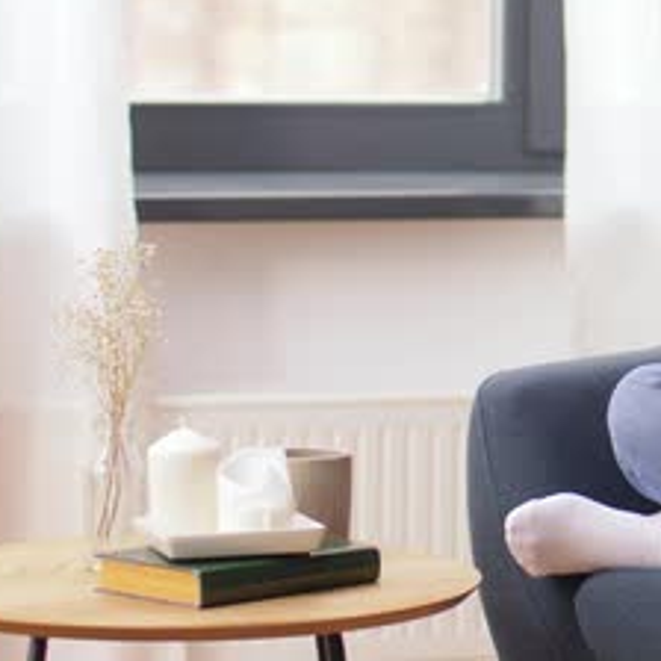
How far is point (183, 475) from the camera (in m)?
2.203
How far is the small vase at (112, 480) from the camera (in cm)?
231.2
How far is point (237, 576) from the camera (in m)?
2.107
